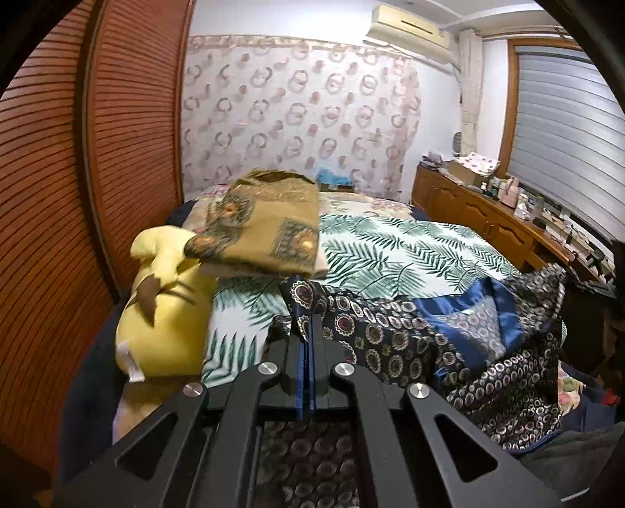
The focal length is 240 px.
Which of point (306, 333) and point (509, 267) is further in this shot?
point (509, 267)

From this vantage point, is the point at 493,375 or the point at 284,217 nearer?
the point at 493,375

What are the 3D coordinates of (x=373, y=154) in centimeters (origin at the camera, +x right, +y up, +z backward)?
(63.1, 101.2, -203.0)

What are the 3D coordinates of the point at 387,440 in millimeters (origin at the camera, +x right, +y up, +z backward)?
(20, -44, -46)

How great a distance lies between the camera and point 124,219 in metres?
0.660

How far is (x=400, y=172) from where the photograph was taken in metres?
2.127

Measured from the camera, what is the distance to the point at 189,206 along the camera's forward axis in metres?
1.136

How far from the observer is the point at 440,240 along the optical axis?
0.507 metres

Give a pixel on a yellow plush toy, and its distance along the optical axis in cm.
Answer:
(167, 309), 35.8 cm

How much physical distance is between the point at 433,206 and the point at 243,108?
1.902 meters

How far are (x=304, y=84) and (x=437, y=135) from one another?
140.3cm

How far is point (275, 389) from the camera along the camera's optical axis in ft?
0.235

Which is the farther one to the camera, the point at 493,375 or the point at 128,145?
the point at 128,145

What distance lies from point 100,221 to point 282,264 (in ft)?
2.077

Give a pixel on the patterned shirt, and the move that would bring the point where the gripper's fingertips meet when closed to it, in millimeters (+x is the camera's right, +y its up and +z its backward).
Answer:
(390,335), offset (52, -10, -8)

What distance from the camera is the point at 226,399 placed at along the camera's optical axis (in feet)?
0.213

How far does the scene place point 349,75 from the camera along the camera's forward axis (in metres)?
1.630

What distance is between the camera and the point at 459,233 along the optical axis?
0.567 m

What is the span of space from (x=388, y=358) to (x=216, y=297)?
237 millimetres
